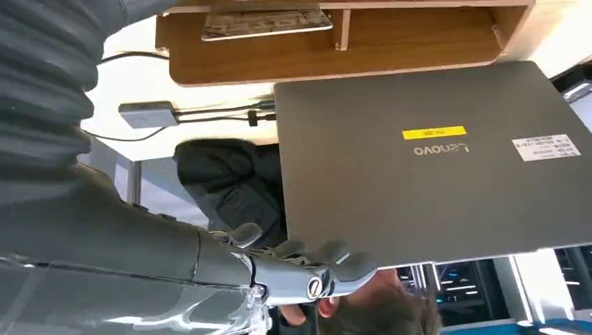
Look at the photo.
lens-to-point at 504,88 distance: 40.0 cm
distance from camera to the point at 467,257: 28.4 cm
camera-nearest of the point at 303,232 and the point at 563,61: The point at 303,232
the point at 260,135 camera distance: 56.9 cm
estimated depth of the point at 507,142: 35.4 cm
